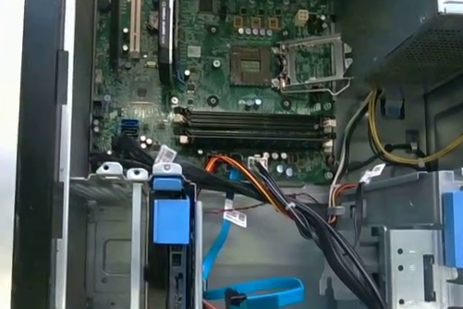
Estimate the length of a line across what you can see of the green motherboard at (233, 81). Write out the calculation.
Actual size ≈ 22.1 cm
Edge pixels: (93, 81), (319, 81)
Size in pixels = 319 − 93 = 226 px
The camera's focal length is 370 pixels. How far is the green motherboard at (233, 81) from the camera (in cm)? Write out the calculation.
Depth = focal length × actual size ÷ size in pixels = 370 × 22.1 ÷ 226 = 36.2 cm
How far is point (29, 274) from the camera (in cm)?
19.4
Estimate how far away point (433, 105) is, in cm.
38.1
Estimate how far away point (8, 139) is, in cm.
37.1
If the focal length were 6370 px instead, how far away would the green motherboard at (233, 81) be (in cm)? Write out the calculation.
Depth = focal length × actual size ÷ size in pixels = 6370 × 22.1 ÷ 226 = 622.9 cm
